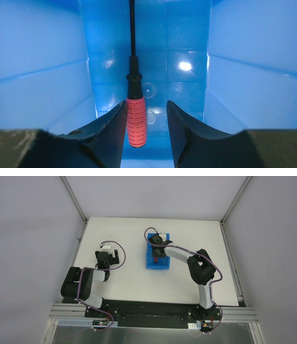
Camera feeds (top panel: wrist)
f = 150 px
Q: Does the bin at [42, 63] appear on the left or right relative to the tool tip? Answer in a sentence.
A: To reach the bin at [42, 63], the hand has to go left.
